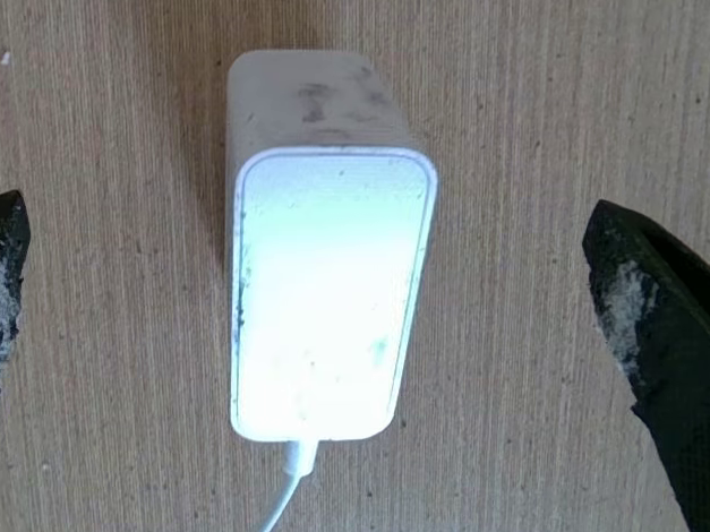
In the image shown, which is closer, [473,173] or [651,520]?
[473,173]

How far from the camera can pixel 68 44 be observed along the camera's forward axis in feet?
0.512

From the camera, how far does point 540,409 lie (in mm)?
203

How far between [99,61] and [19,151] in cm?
2.8

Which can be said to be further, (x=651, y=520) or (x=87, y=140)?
(x=651, y=520)

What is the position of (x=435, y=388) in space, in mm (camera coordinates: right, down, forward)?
(20, 31, 193)

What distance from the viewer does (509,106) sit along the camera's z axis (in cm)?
17.5

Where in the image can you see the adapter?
(330, 289)

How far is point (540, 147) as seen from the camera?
179 mm

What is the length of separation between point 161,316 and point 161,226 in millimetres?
22

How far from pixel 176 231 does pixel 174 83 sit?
34 mm

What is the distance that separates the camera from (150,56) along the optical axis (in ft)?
0.524

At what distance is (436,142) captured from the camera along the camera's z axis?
0.173 metres

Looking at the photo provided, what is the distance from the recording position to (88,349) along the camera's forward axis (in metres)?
0.176

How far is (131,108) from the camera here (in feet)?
0.532

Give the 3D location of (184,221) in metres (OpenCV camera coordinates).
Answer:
(-0.041, -0.011, 0.171)

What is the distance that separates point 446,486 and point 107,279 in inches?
4.13
